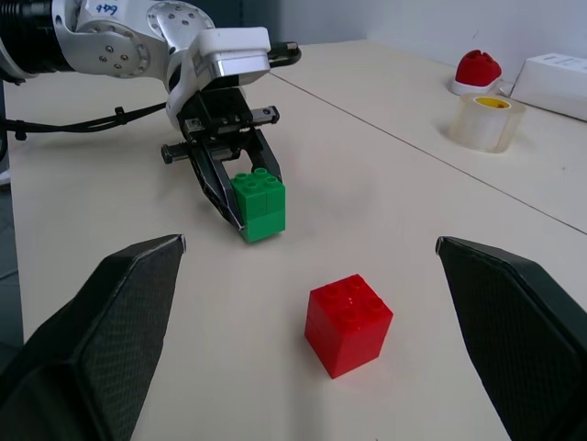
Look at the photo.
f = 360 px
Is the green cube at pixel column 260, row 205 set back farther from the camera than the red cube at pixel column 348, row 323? Yes
